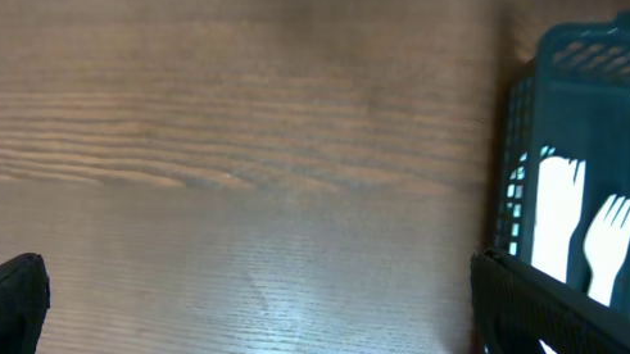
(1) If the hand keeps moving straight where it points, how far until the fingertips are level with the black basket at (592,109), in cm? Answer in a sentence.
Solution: The axial distance from the jaws to the black basket at (592,109) is 21.6cm.
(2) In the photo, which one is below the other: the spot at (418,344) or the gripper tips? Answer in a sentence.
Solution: In the photo, the spot at (418,344) is below the gripper tips.
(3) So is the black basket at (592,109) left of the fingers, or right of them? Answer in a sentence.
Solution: To line up with the black basket at (592,109), the gripper must shift right.
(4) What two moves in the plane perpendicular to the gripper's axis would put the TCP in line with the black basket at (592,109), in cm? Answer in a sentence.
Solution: To center the black basket at (592,109) on the tool axis, the gripper moves 24.3cm right and 5.6cm down.
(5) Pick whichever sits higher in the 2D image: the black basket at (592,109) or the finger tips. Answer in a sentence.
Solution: The black basket at (592,109) is higher in the 2D image.
